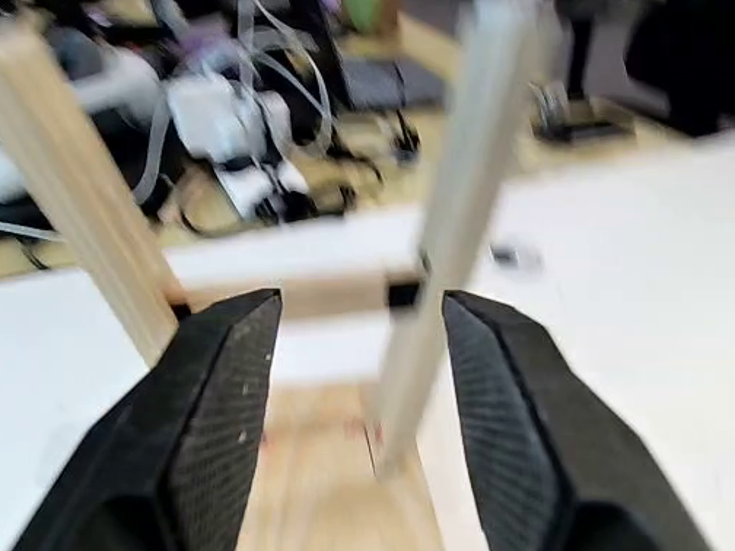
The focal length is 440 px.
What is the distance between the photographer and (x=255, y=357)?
8.3 cm

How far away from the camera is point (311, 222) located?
0.53 metres

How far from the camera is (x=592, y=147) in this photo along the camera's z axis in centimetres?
75.0

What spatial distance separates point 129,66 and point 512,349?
0.70m

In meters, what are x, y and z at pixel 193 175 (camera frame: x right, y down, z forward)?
(-0.236, -0.135, 0.601)

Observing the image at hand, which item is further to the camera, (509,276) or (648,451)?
(509,276)

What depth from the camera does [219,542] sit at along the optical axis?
0.214 feet

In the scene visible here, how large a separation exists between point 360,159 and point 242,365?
2.073 feet

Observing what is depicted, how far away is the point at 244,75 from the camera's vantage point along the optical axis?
576 mm

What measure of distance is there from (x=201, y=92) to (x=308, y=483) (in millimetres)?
489

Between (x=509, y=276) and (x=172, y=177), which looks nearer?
(x=509, y=276)

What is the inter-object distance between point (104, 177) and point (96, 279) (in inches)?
1.46

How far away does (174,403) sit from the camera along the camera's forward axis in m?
0.06

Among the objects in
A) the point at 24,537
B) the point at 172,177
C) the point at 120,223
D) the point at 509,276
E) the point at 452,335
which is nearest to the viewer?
the point at 24,537

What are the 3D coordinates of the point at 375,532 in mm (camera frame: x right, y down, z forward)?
(4, 136, 229)

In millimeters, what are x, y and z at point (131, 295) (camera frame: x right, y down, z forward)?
(-90, 8, 168)

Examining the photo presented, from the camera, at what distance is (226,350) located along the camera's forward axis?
0.07 meters

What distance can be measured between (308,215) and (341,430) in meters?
0.31

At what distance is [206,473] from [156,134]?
650mm

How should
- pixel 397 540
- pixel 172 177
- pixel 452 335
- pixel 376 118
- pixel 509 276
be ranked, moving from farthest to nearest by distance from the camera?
pixel 376 118 → pixel 172 177 → pixel 509 276 → pixel 397 540 → pixel 452 335

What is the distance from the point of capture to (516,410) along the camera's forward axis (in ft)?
0.20

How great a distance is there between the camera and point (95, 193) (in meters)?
0.15

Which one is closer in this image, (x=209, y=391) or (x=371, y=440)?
(x=209, y=391)
